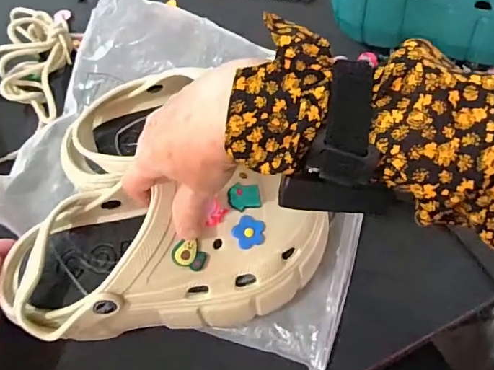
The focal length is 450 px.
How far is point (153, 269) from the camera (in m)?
0.305
